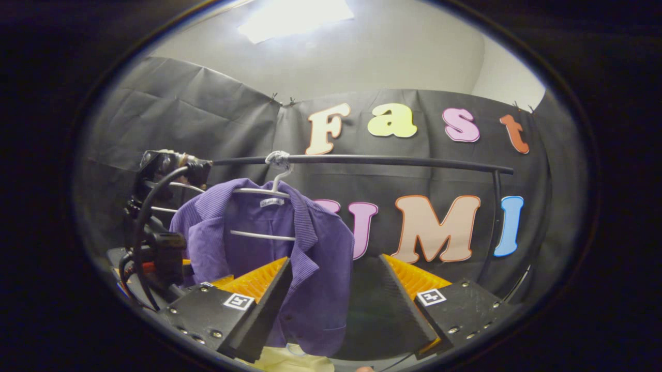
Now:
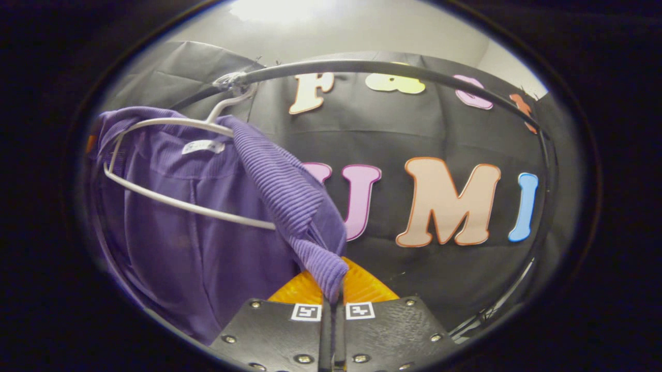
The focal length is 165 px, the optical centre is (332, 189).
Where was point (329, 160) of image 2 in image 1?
[338, 198]
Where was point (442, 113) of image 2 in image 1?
[430, 153]
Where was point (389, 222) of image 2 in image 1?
[385, 245]
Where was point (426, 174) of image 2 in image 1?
[412, 209]
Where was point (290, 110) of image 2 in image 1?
[306, 153]
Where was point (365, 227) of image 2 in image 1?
[366, 249]
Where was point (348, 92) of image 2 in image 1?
[353, 138]
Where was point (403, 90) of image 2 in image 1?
[398, 134]
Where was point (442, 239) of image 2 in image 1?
[429, 258]
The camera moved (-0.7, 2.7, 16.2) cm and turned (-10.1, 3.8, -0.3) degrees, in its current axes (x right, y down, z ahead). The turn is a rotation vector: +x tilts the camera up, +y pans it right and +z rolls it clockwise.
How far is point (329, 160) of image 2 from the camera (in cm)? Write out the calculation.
In image 1: (338, 198)
Lens distortion: small
Corrected for the turn = (338, 198) rotated by (10.1, -3.8, 0.3) degrees = (327, 169)
Parallax in y = 169 - 160 = 9 px, too small to triangulate
Depth by eye ~ 53.3 cm
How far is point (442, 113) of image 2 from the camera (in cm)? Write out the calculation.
In image 1: (430, 153)
Lens distortion: too large to triangulate
Depth by eye ~ 43.1 cm
